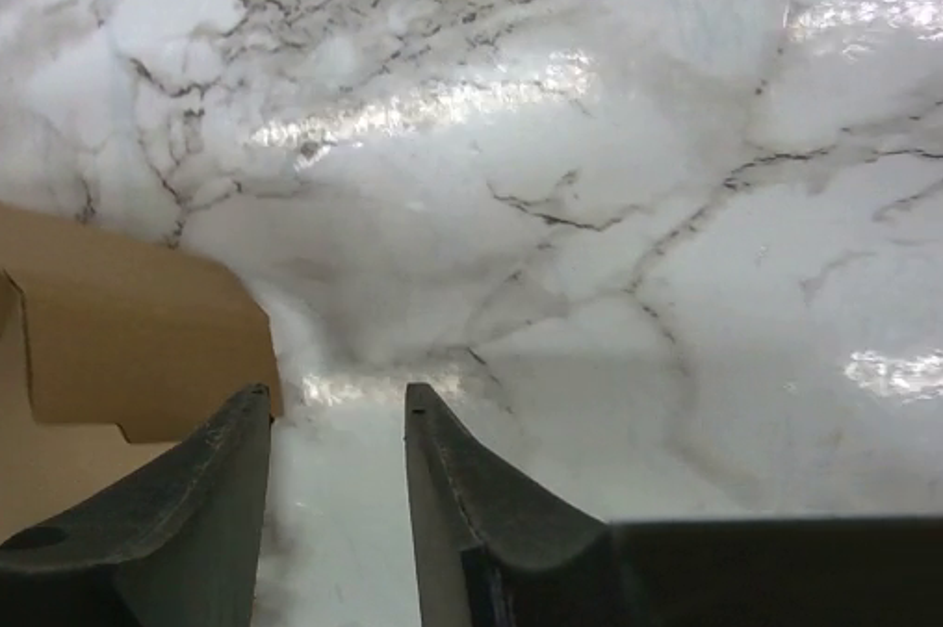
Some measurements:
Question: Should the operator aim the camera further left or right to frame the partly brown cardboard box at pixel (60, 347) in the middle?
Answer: left

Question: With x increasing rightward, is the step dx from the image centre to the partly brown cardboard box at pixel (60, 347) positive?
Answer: no

